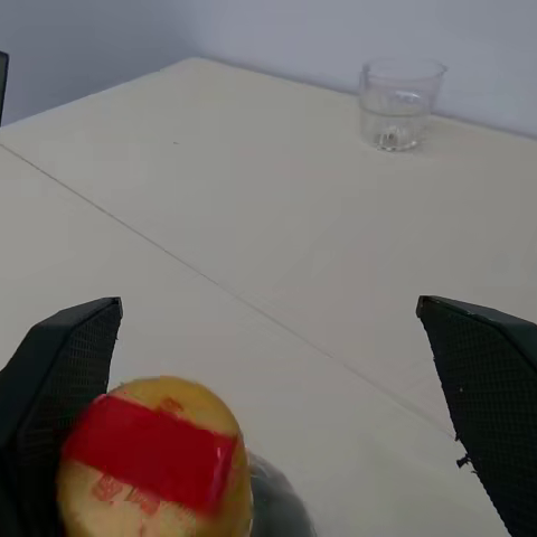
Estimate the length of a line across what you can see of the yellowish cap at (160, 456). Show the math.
Real span ≈ 2.9 cm
Opposite edges: (60, 456), (247, 456)
Span in the image = 247 - 60 = 187 px
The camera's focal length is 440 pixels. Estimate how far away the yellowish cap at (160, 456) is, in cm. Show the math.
Distance from the camera = focal length × real span / span in the image = 440 × 2.9 / 187 = 6.8 cm
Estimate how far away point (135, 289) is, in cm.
34.3
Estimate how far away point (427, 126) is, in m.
0.52
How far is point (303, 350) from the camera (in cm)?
28.8
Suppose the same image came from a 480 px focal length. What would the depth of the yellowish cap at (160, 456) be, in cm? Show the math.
Distance from the camera = focal length × real span / span in the image = 480 × 2.9 / 187 = 7.4 cm
